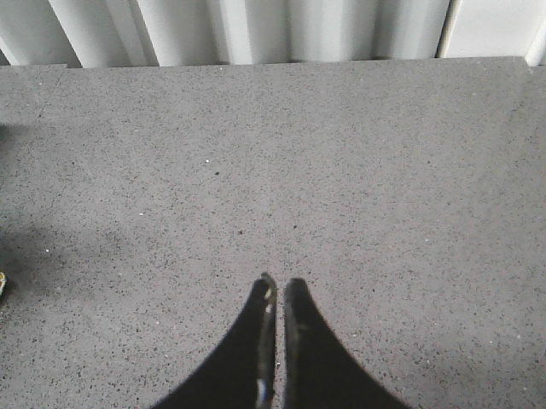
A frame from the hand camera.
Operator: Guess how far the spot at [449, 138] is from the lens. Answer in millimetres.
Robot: 510 millimetres.
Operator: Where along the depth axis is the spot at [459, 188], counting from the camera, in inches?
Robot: 18.3 inches.
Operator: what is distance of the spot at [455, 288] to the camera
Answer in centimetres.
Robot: 39.9 centimetres.
